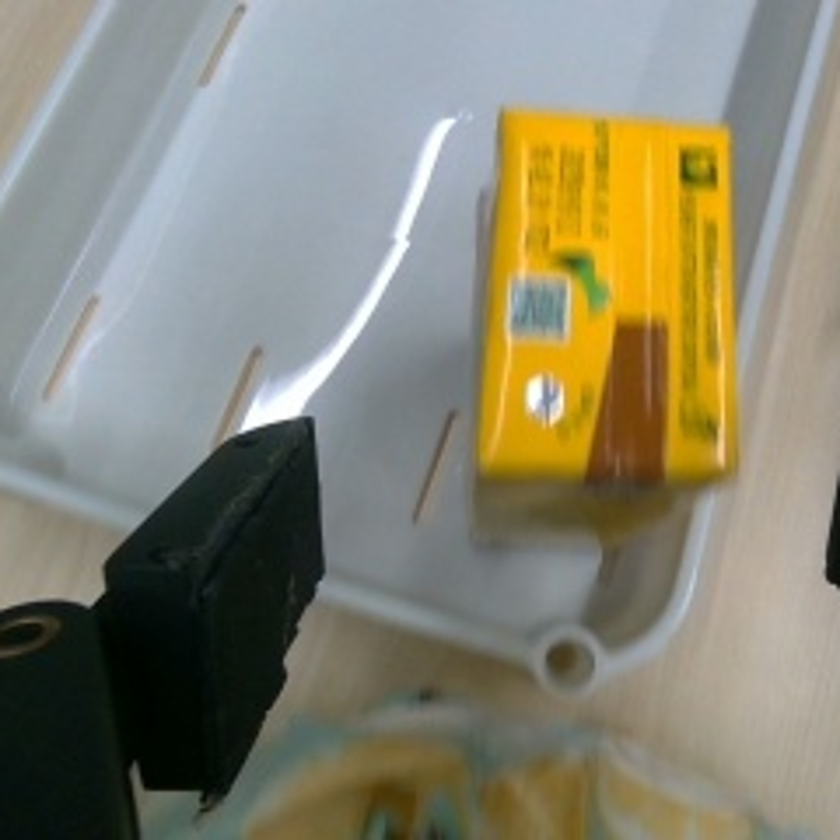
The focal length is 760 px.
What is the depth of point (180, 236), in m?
0.245
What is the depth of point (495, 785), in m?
0.151
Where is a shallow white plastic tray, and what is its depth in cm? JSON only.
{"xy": [117, 211], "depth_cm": 24.7}
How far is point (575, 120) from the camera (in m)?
0.129
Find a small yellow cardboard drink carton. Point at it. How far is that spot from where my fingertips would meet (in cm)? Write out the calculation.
Where the fingertips would meet: at (576, 470), depth ≈ 11.4 cm
Small yellow cardboard drink carton: at (607, 316), depth ≈ 12.1 cm
Forward = object depth - fingertip depth = 12.1 - 11.4 = 0.7 cm
Right of the fingertips ≈ 0.6 cm
Down from the fingertips ≈ -2.4 cm
Total distance = √(forward² + right² + down²) = √(0.7² + 0.6² + (-2.4)²) = 2.6 cm
